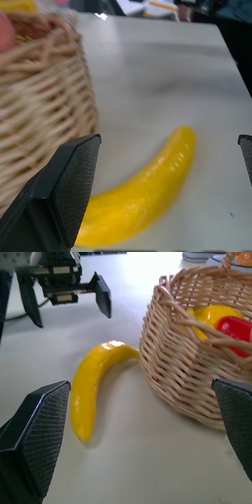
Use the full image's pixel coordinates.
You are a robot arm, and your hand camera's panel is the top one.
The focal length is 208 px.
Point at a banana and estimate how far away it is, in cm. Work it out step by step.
Location: (145, 189)
Opposite edges: (128, 180), (158, 218)
Size in pixels = sqrt((158 - 128)**2 + (218 - 180)**2) = 48 px
True size ~ 3.4 cm
Distance = focal length * true size / size in pixels = 208 * 3.4 / 48 = 14.7 cm
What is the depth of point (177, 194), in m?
0.162
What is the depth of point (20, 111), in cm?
11.3
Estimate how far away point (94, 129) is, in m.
0.189
